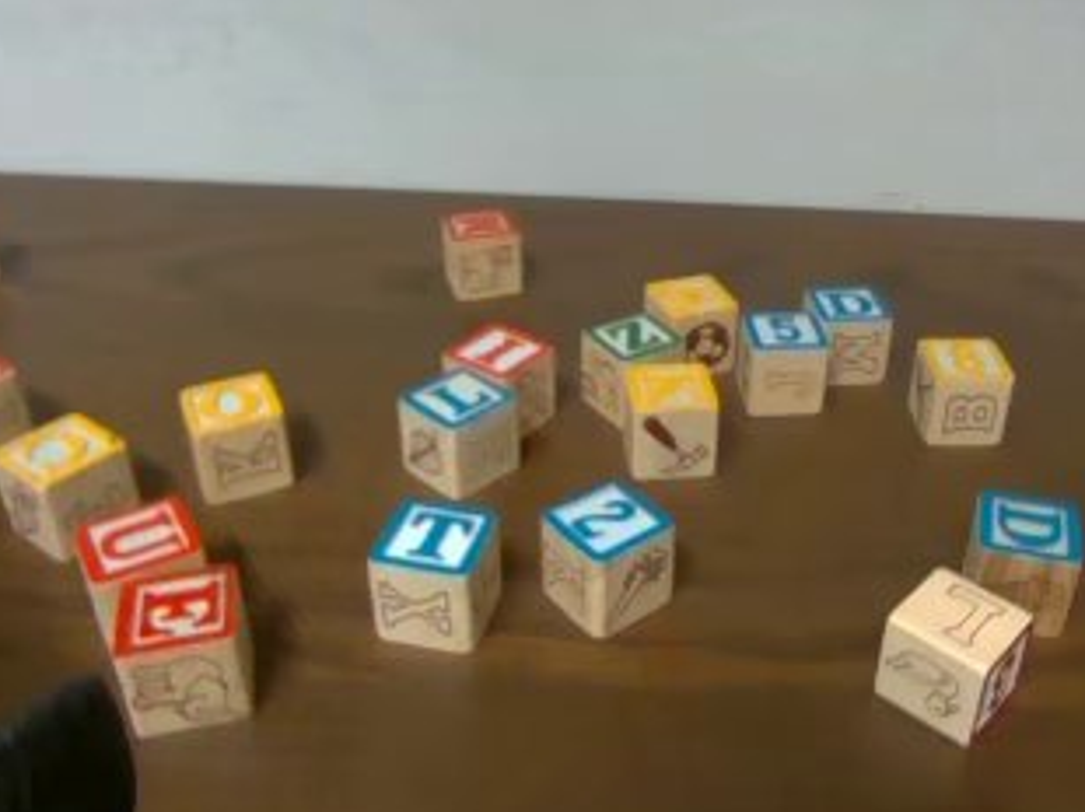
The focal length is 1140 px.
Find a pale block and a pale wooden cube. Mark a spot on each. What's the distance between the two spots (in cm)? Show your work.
Pale block: at (435, 561), depth ≈ 31.8 cm
Pale wooden cube: at (957, 635), depth ≈ 30.5 cm
Offset in the image plane ≈ 14.4 cm
Depth offset = 31.8 − 30.5 = 1.3 cm
Total distance = √(offset in the image plane² + depth offset²) = √(14.4² + 1.3²) = 14.5 cm
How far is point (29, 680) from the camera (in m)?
0.315
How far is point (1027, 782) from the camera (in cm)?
30.2
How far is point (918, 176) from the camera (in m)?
0.621
